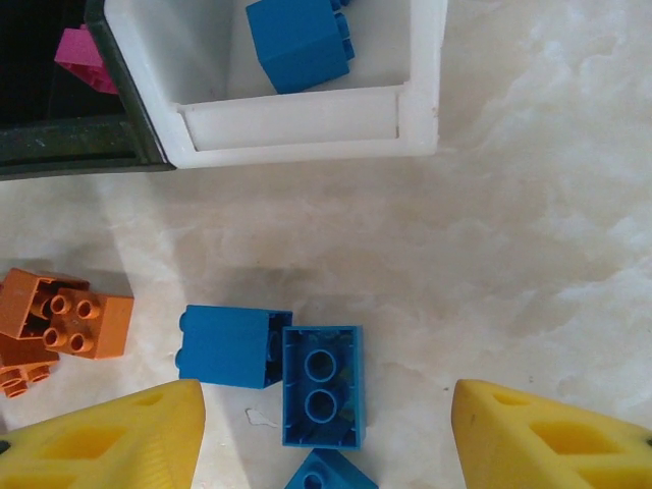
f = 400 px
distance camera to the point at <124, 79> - 0.162 metres
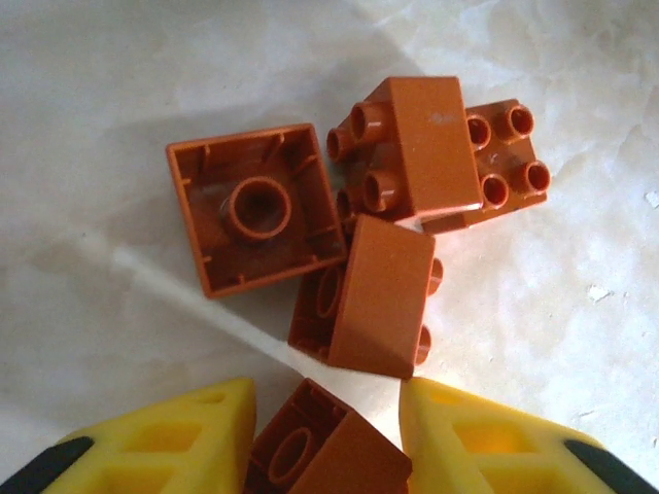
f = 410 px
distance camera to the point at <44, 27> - 0.095 metres
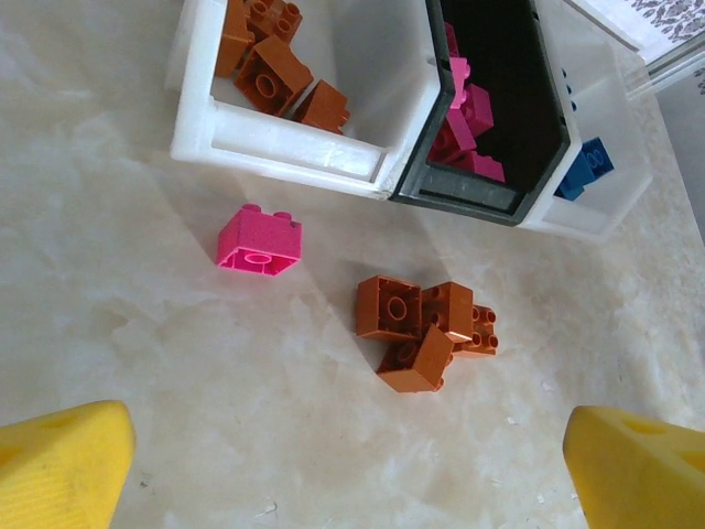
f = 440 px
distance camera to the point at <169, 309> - 0.197 metres
